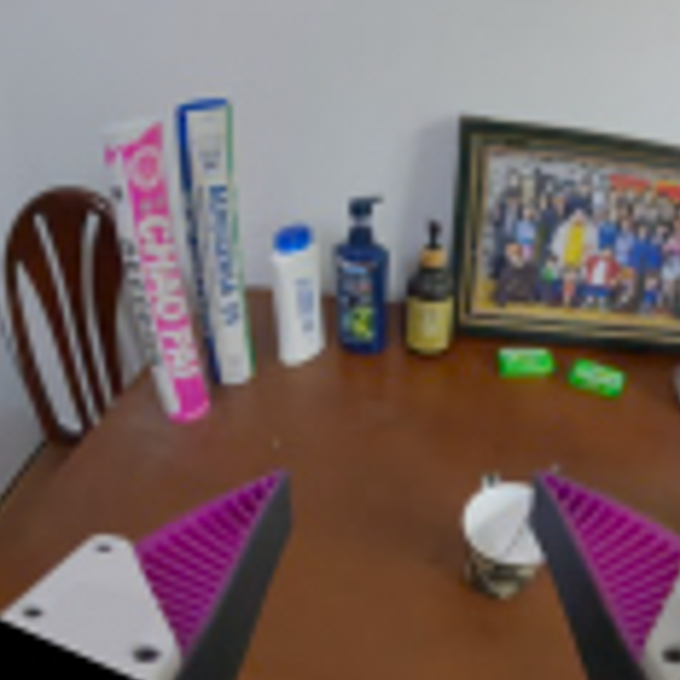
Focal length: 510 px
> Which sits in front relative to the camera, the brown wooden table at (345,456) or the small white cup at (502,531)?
Between the brown wooden table at (345,456) and the small white cup at (502,531), the one closer to the camera is the small white cup.
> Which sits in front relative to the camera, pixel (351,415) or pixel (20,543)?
Between pixel (351,415) and pixel (20,543), the one closer to the camera is pixel (20,543).
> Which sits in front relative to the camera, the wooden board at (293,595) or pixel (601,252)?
Between the wooden board at (293,595) and pixel (601,252), the one closer to the camera is the wooden board at (293,595).
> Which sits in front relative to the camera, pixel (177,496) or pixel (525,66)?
Between pixel (177,496) and pixel (525,66), the one closer to the camera is pixel (177,496).
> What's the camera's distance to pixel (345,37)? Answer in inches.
Along the camera's viewing axis, pixel (345,37) is 27.6in out.
